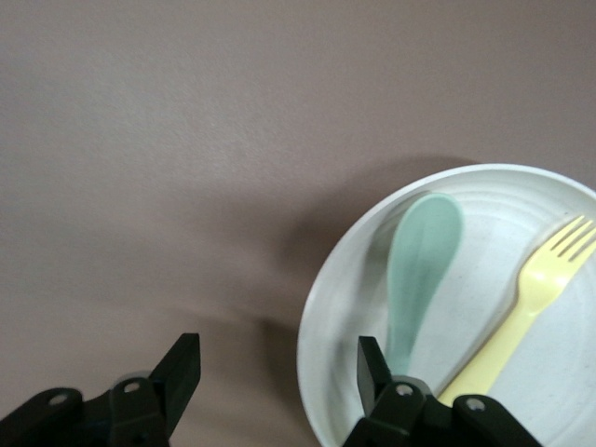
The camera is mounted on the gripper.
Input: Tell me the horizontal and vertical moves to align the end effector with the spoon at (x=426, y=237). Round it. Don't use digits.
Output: right by eight centimetres, up by five centimetres
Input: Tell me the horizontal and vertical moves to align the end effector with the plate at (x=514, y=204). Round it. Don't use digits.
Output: right by thirteen centimetres, up by seven centimetres
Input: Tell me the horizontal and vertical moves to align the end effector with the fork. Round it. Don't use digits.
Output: right by fifteen centimetres, up by three centimetres
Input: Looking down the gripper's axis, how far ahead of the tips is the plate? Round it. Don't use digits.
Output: five centimetres
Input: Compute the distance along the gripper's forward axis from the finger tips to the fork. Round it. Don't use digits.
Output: four centimetres
